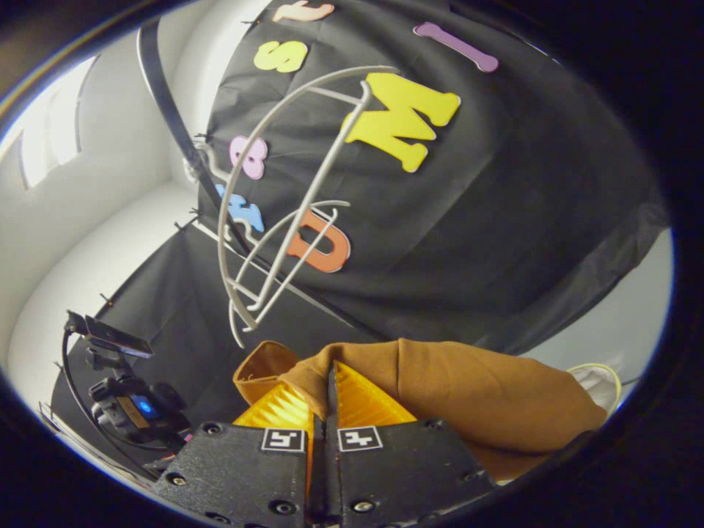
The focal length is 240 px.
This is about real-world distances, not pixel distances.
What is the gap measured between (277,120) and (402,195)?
22.81 inches

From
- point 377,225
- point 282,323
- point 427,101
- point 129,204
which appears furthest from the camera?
point 129,204

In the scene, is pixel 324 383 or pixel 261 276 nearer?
pixel 324 383

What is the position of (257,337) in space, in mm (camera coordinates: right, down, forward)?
(-465, 419, 1062)

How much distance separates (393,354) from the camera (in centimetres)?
15.3

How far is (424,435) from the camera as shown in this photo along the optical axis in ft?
0.203

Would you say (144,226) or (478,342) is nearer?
(478,342)

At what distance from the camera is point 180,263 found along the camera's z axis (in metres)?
1.078

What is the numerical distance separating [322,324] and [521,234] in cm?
92.8

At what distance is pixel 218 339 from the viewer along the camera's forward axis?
3.358ft

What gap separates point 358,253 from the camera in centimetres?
94.0

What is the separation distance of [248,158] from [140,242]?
168.2cm

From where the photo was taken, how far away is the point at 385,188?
75.1cm

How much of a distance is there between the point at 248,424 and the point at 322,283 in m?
1.045

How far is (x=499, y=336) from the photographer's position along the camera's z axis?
938 millimetres

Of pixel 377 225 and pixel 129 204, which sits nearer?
pixel 377 225

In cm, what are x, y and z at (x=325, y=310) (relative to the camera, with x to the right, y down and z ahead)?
(-11.8, 24.5, 107.8)

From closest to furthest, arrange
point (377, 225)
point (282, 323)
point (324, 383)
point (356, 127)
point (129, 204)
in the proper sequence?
point (324, 383), point (356, 127), point (377, 225), point (282, 323), point (129, 204)

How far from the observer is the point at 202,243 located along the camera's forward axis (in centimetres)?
115.9

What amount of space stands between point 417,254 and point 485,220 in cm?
28.6

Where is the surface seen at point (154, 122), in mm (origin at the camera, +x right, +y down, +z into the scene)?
(-1724, -1519, 1191)

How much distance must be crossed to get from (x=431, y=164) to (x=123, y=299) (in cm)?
156.4

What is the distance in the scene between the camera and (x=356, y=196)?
80.8cm
